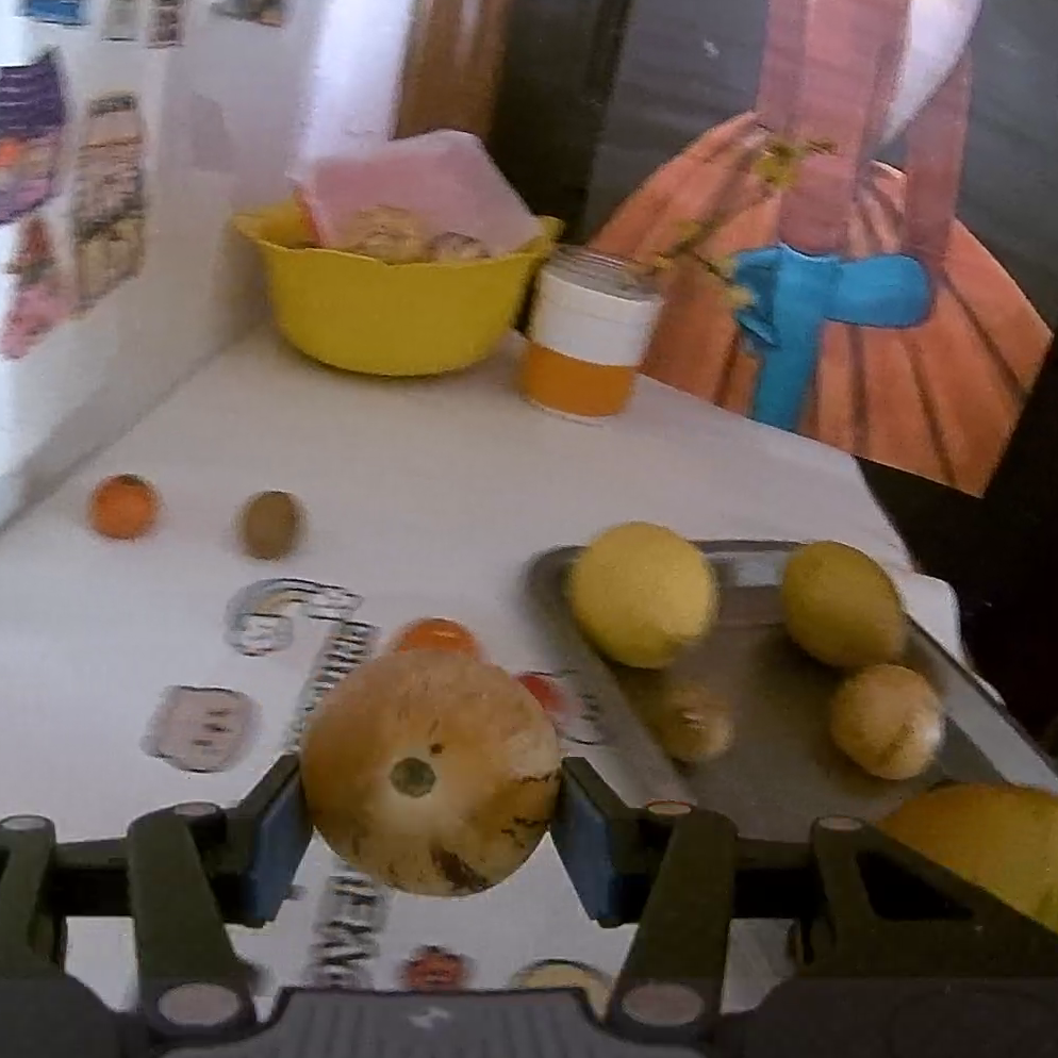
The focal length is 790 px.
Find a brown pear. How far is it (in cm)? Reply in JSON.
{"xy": [430, 772], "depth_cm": 12.6}
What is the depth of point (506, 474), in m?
0.433
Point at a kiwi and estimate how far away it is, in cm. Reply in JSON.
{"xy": [273, 524], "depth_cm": 32.3}
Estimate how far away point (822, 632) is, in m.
0.312
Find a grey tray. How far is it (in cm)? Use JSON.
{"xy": [765, 729], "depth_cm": 28.9}
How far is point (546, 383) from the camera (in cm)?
50.7
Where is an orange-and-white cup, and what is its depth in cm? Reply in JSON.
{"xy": [590, 346], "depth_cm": 48.2}
